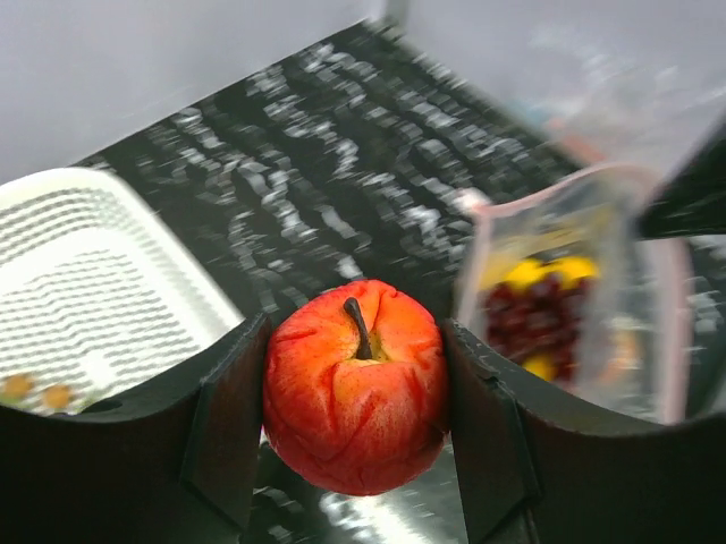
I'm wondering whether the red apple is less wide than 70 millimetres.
Yes
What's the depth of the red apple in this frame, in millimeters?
112 millimetres
